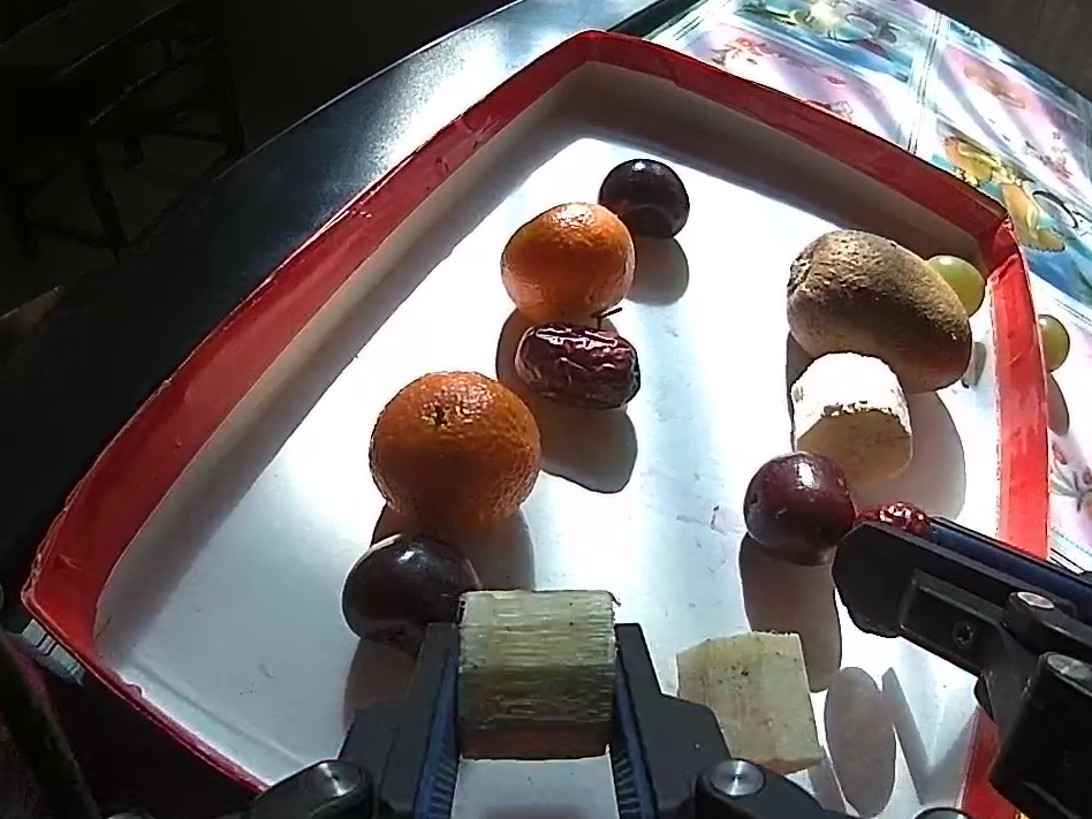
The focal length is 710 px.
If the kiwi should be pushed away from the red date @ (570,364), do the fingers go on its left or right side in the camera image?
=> left
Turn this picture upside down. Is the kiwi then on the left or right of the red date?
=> left
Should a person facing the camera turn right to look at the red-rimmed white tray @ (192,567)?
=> yes
